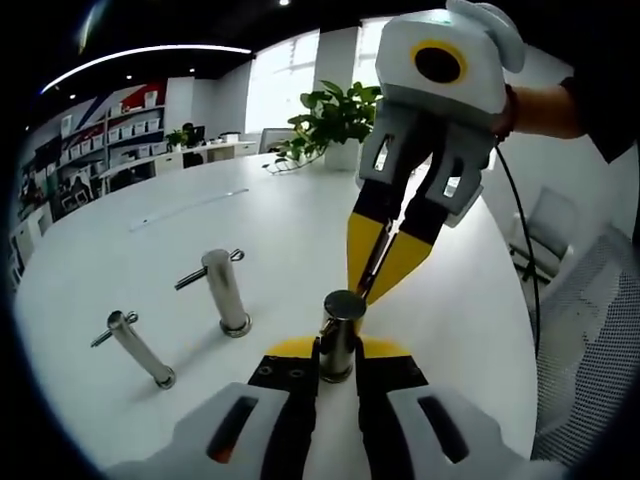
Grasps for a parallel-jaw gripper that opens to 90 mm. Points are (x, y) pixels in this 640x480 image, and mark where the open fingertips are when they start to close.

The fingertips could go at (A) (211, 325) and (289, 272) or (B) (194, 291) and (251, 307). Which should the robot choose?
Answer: B

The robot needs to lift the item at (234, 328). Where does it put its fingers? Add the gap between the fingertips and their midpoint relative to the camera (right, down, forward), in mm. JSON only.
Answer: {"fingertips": [[165, 317], [270, 277]], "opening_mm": 84, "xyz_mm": [-77, 36, 125]}

